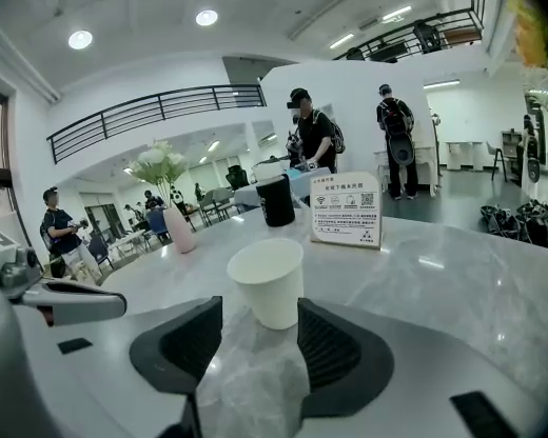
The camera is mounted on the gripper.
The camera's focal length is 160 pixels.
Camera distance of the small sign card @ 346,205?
0.25 metres.
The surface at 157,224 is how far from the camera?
2.43 metres.
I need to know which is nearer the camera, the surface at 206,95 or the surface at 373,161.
The surface at 373,161.
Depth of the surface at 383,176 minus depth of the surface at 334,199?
2.22 metres.
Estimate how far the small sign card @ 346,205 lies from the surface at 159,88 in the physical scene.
4.93 metres.
